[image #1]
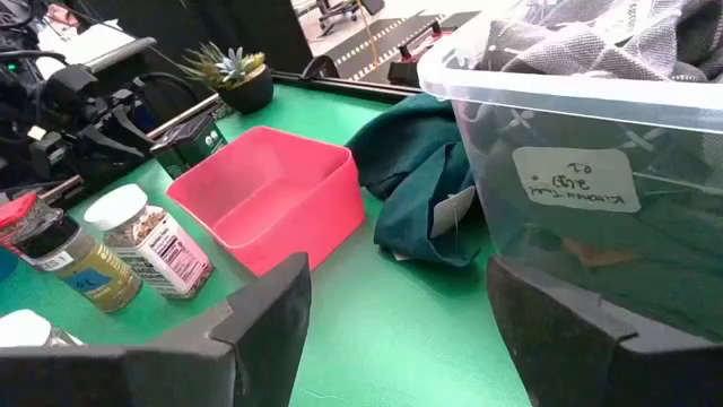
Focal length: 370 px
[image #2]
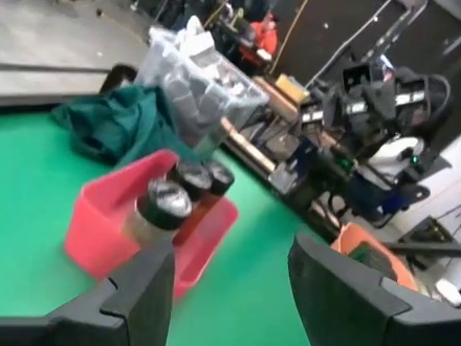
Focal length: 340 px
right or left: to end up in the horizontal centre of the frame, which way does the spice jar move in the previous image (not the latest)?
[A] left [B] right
B
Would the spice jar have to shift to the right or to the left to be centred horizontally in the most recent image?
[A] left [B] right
B
